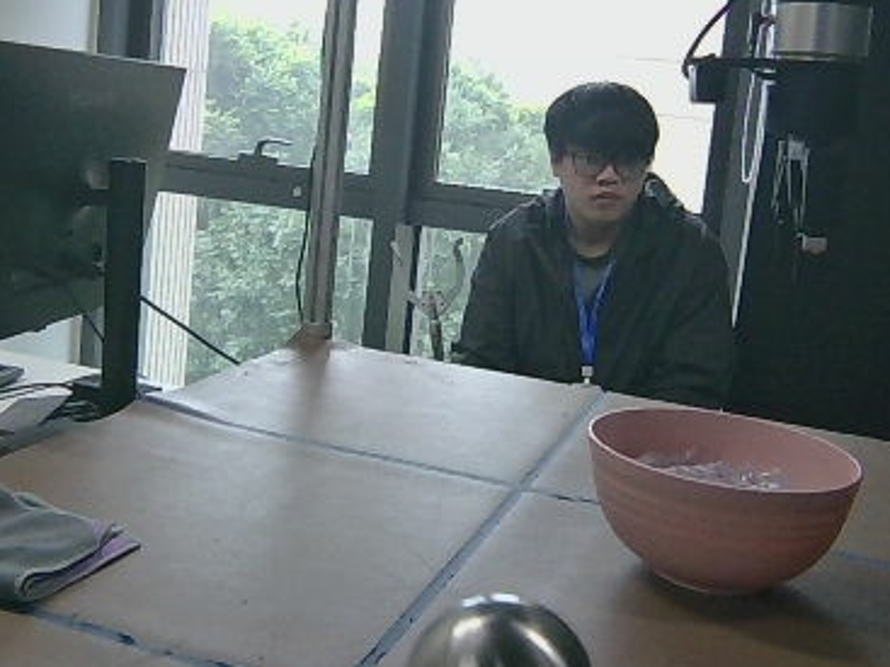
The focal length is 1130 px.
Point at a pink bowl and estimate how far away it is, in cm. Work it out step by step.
Location: (709, 529)
Opposite edges: (595, 481), (841, 522)
Size in pixels = √((841 − 595)² + (522 − 481)²) = 249 px
Actual size ≈ 16.7 cm
Distance from the camera = focal length × actual size ÷ size in pixels = 1130 × 16.7 ÷ 249 = 75.8 cm
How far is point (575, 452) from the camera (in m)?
1.104
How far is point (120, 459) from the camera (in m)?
0.969
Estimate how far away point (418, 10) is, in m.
2.774
